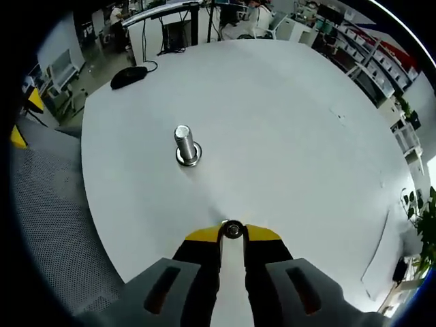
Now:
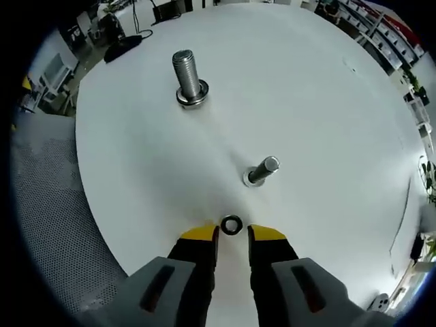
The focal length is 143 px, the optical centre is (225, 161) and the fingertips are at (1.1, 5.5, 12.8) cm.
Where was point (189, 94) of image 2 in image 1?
[187, 157]
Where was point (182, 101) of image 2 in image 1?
[180, 161]
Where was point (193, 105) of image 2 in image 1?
[190, 166]
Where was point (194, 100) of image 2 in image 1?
[190, 162]
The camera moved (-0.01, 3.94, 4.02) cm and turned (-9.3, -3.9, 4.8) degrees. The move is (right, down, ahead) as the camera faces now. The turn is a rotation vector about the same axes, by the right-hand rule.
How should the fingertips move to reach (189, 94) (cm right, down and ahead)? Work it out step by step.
In image 1: (187, 157)
Lens distortion: too large to triangulate
Depth ~ 13.4 cm
Right of the camera ~ -3.7 cm
Down from the camera ~ -7.0 cm
From the fingertips = (right, down, depth) - fingertips = (-3.7, -7.0, 13.4) - (1.1, 5.5, 12.8) = (-4.8, -12.5, 0.6) cm
Would closing now pinch that exact spot? no
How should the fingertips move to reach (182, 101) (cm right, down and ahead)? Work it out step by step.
In image 1: (180, 161)
Lens distortion: too large to triangulate
Depth ~ 13.9 cm
Right of the camera ~ -4.5 cm
Down from the camera ~ -6.5 cm
From the fingertips = (right, down, depth) - fingertips = (-4.5, -6.5, 13.9) - (1.1, 5.5, 12.8) = (-5.6, -12.0, 1.1) cm
Would closing now pinch that exact spot? no
